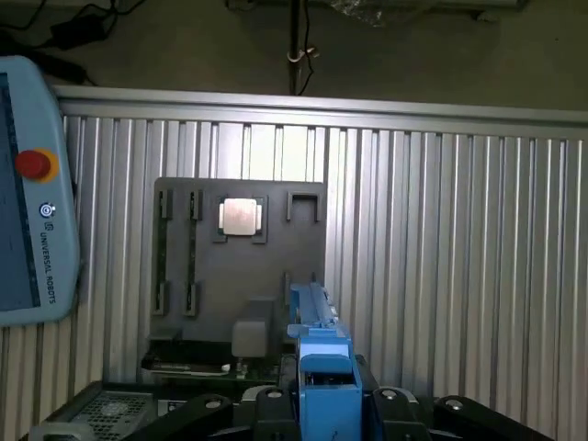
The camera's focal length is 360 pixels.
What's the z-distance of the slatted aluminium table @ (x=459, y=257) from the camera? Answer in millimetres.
About 444 mm from the camera.
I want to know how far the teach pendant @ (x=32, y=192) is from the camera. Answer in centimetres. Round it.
39 cm from the camera.
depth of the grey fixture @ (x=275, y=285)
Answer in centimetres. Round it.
Looks like 43 cm.
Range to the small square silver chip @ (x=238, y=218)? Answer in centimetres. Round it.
Somewhere near 42 cm.
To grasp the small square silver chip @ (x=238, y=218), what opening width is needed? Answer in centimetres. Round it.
Around 5 cm, I'd say.
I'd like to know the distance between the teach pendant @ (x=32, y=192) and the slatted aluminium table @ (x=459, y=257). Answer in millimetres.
Close to 500 mm.
